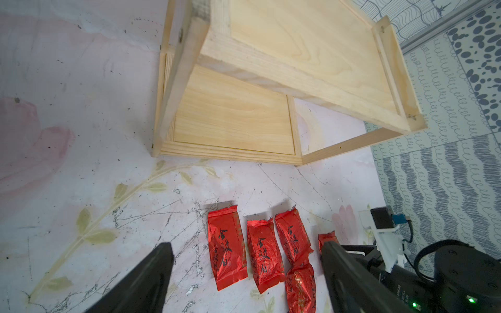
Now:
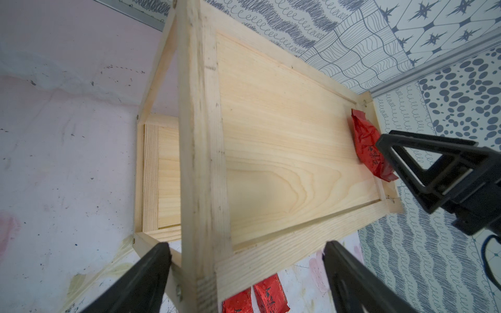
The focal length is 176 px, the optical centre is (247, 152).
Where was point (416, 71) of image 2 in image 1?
[444, 21]
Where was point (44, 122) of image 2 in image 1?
[89, 59]
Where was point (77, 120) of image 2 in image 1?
[114, 59]
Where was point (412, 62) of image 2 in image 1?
[439, 10]
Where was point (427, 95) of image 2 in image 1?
[458, 45]
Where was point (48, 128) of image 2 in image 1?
[92, 63]
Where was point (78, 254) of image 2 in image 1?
[121, 168]
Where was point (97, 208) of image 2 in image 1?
[134, 133]
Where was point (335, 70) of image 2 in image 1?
hidden
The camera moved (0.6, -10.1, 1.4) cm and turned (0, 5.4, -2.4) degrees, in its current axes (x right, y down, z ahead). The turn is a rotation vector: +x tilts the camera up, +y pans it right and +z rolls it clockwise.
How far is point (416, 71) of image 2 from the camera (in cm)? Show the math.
Same point in image 1: (444, 21)
Lens distortion: small, but non-square pixels can throw off triangulation
Estimated depth ≈ 58.2 cm
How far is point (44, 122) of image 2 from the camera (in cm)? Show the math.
Same point in image 1: (89, 59)
Lens distortion: small, but non-square pixels can throw off triangulation
Estimated depth ≈ 21.6 cm
